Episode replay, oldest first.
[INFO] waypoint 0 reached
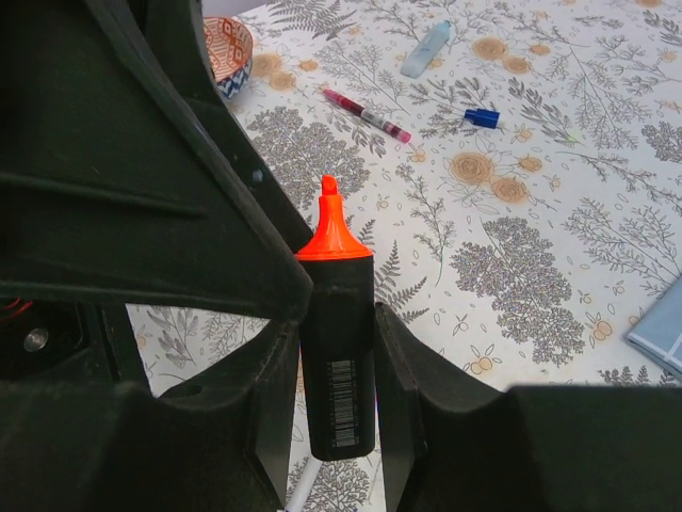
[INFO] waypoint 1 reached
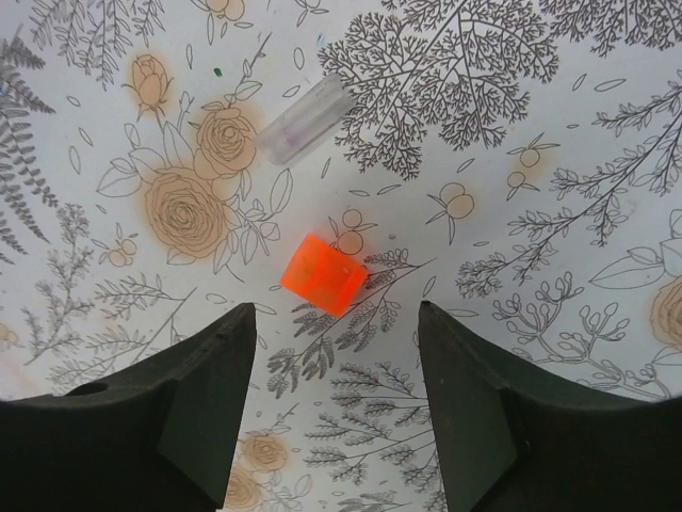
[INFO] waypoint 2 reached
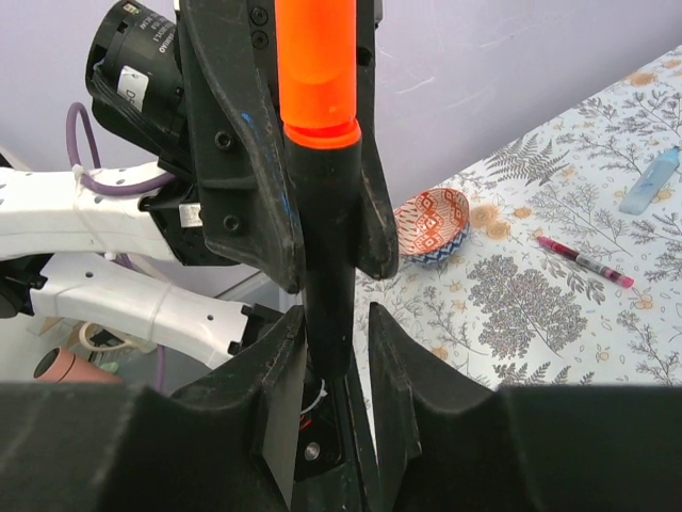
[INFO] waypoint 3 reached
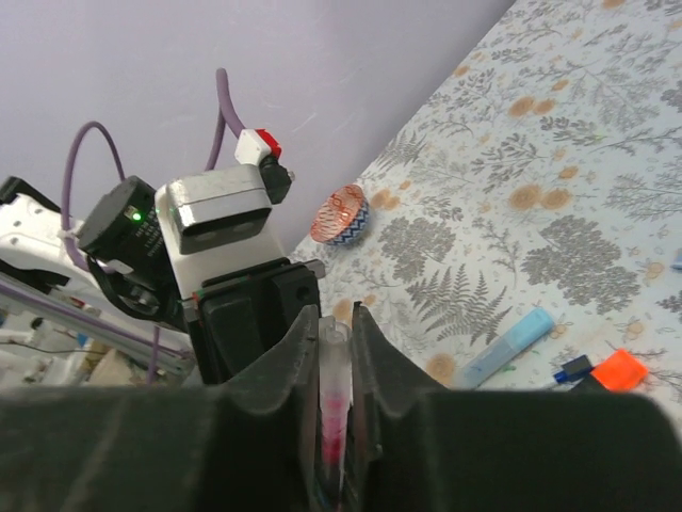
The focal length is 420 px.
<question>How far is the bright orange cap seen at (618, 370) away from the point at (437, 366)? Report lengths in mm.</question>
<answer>182 millimetres.</answer>
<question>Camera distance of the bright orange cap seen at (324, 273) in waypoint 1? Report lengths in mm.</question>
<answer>174 millimetres.</answer>
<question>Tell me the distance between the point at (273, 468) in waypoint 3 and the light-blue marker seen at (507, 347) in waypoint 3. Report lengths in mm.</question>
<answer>393 millimetres.</answer>
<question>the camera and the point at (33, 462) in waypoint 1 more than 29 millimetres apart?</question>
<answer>Yes.</answer>
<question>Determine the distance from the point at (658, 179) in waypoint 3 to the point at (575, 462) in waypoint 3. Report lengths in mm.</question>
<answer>489 millimetres.</answer>
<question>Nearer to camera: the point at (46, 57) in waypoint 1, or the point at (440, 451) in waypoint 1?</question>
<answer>The point at (440, 451) in waypoint 1.</answer>
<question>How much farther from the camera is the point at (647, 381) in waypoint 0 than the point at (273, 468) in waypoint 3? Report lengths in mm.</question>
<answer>236 millimetres.</answer>
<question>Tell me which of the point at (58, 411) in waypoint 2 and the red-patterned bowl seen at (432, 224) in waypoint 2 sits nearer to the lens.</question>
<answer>The point at (58, 411) in waypoint 2.</answer>
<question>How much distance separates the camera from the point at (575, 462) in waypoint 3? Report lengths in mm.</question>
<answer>31 millimetres.</answer>
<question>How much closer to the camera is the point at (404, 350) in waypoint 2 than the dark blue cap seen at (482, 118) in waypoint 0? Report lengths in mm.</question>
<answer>315 millimetres.</answer>
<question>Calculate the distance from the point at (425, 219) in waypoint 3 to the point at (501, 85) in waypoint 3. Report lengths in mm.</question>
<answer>265 millimetres.</answer>
